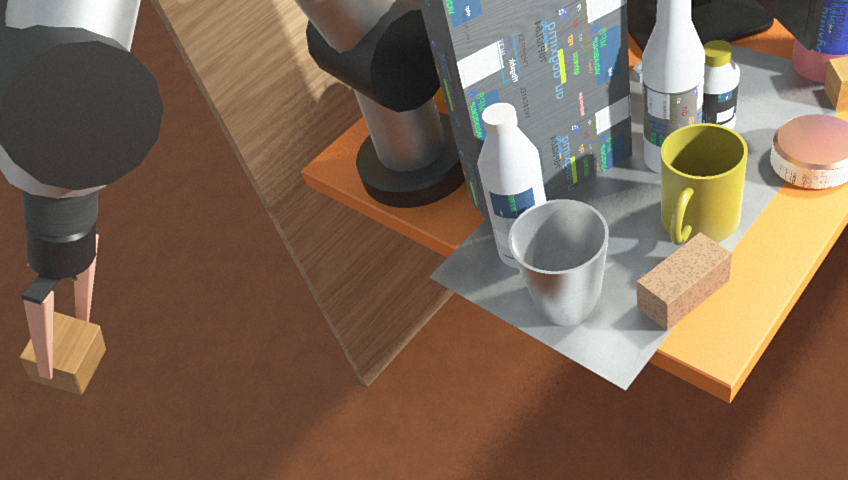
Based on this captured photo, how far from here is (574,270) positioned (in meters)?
0.67

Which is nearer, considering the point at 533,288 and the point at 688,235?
the point at 533,288

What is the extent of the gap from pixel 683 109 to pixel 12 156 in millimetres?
609

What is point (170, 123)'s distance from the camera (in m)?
2.35

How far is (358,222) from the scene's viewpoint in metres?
1.33

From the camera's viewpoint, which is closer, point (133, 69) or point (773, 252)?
point (133, 69)

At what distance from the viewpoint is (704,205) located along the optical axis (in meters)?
0.73

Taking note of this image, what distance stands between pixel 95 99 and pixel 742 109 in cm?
70.4

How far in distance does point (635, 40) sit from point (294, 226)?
1.913ft

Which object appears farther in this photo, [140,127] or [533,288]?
[533,288]

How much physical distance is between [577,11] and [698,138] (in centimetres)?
18.2

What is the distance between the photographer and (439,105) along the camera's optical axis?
1.03 meters

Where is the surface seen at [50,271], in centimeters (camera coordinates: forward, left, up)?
(64.3, 31.5, -2.7)

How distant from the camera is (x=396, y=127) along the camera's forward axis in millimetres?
850

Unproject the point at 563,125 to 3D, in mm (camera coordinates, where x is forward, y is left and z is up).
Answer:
(796, -146, 120)

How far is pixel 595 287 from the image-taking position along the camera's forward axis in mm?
710

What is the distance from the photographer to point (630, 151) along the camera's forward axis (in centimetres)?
87.4
